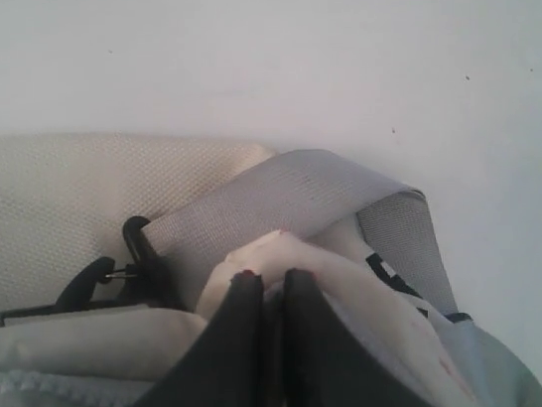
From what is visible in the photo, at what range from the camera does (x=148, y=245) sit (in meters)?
0.209

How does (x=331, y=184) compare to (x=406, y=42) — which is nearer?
(x=331, y=184)

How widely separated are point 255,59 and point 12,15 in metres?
0.131

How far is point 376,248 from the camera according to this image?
257mm

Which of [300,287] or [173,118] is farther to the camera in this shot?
[173,118]

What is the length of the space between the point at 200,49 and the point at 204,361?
0.755ft

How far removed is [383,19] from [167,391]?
34.7cm

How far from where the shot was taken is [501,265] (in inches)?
12.06

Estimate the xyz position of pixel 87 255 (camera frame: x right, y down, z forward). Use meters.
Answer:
(-0.076, 0.022, 0.205)

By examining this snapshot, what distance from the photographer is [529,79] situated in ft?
1.338

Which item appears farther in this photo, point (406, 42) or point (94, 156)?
point (406, 42)

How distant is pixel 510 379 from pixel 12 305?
0.220 meters

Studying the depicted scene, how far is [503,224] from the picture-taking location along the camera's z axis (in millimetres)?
322

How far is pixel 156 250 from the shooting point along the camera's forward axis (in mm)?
210

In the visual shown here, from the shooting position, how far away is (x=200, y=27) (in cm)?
28.4

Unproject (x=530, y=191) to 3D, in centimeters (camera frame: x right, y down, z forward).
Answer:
(18.1, -0.9, 34.8)

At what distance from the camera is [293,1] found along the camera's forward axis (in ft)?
1.073
